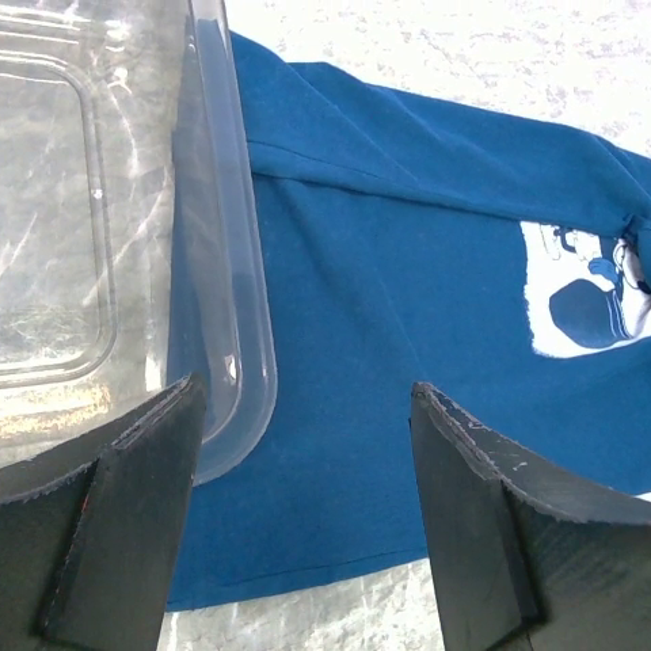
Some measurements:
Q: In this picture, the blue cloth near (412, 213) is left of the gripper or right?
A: Right
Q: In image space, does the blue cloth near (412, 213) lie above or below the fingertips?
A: Above
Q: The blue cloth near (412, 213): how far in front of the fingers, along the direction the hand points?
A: 217 millimetres
